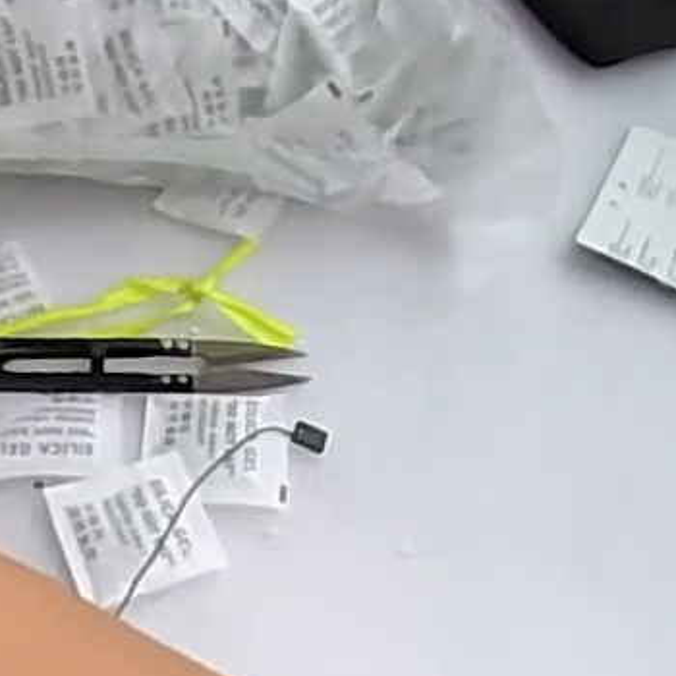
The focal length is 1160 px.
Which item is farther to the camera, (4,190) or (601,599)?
(4,190)

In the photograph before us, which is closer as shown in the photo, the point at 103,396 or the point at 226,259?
the point at 103,396

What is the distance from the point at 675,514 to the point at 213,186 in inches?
7.74

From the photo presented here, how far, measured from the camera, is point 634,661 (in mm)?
324

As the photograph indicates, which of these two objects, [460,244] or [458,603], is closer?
[458,603]

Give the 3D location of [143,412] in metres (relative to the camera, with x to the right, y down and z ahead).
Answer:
(-0.060, 0.023, 0.358)

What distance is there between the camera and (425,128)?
16.57 inches

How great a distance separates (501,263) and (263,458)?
0.12 metres

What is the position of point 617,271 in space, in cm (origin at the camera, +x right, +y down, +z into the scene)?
(10.3, -2.5, 42.7)

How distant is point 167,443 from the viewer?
0.35m

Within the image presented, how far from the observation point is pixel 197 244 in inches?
16.26

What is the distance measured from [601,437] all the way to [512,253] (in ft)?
0.27

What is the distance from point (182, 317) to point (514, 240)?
12.6 cm

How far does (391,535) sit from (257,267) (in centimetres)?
11.4

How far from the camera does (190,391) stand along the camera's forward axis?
364 millimetres

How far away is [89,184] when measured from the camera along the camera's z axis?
0.42m

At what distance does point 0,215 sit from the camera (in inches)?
16.13

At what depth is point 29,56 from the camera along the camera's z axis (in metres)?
0.38

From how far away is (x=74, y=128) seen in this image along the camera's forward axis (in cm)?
38.8

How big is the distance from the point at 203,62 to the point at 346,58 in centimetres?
5.1

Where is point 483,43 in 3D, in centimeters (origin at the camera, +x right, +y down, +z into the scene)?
(5.3, -10.7, 41.6)
